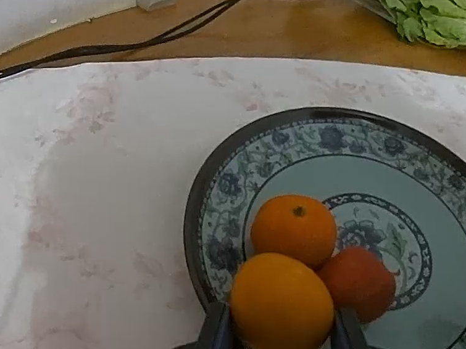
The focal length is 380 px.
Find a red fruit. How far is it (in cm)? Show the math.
Pixel: (359, 282)
Opposite edges: (332, 256), (385, 311)
Size in the image = √((385 - 332)² + (311 - 256)²) = 76 px
Physical size ≈ 3.0 cm
Distance = focal length · physical size / size in the image = 380 · 3.0 / 76 = 15.0 cm
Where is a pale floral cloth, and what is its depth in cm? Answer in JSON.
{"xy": [47, 230], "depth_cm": 16.1}
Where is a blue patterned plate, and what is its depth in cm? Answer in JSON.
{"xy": [449, 180], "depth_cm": 21.2}
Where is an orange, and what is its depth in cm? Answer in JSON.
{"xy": [282, 305], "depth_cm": 10.8}
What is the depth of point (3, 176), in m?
0.18
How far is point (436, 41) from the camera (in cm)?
37.7
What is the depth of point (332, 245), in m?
0.15
